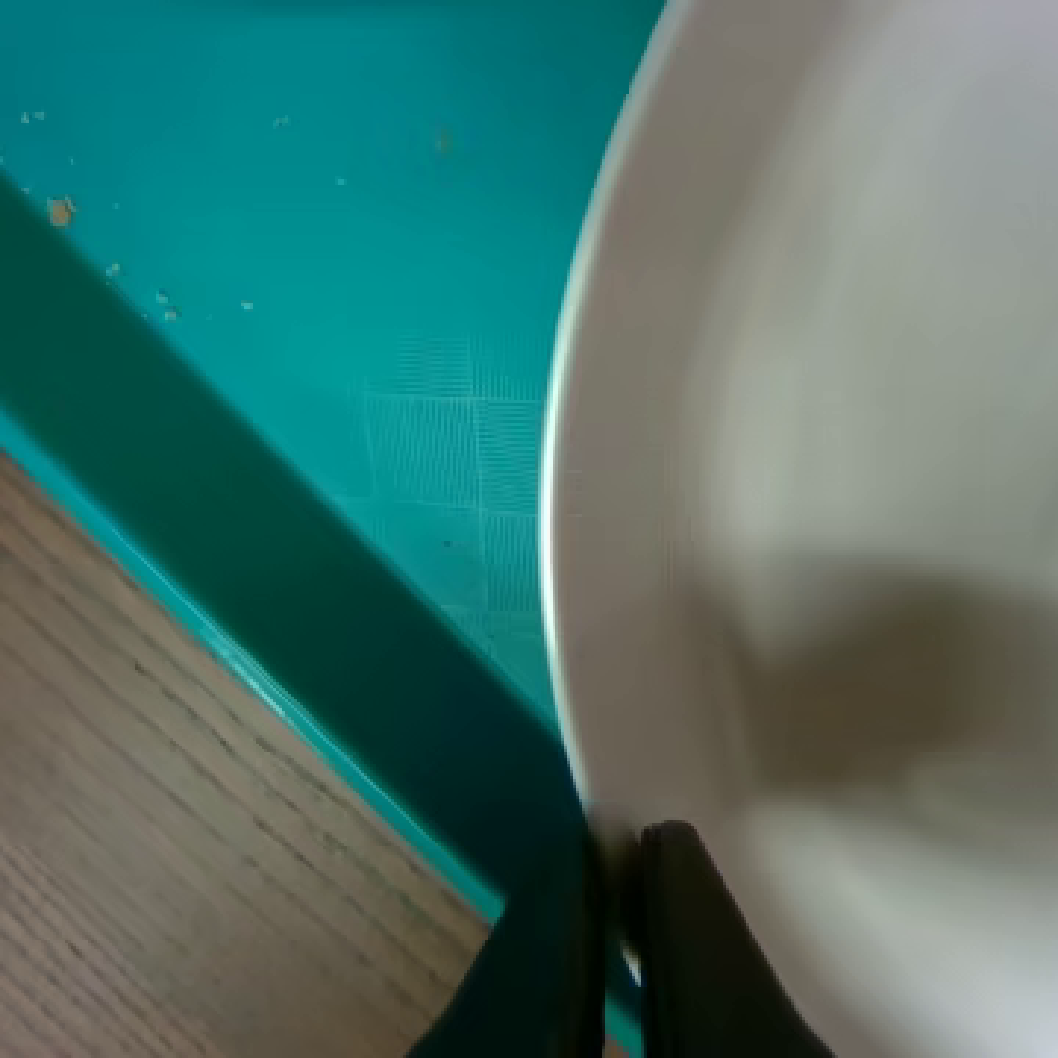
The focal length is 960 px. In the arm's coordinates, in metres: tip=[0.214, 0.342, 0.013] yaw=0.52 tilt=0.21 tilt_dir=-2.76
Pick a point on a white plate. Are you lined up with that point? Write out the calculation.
White plate: at (1056, 474)
Where the gripper would land: (655, 751)
Error right in the image ≈ 0.038 m
Error up in the image ≈ 0.039 m
Image right, in the arm's axes = (cos(yaw), sin(yaw)) = (cos(0.52), sin(0.52)) = (0.868, 0.497)
Image up, in the arm's axes = (-sin(yaw), cos(yaw)) = (-0.497, 0.868)
Move = error right * image right + error up * image up = 0.038 * (0.868, 0.497) + 0.039 * (-0.497, 0.868) = (0.014, 0.053) m
Goal = tip + move = (0.214, 0.342) + (0.014, 0.053) = (0.228, 0.395) m
Length of the move = sqrt(0.014^2 + 0.053^2) = 0.055 m
Lined up (within 0.02 m)? 0.055 >= 0.02, so no
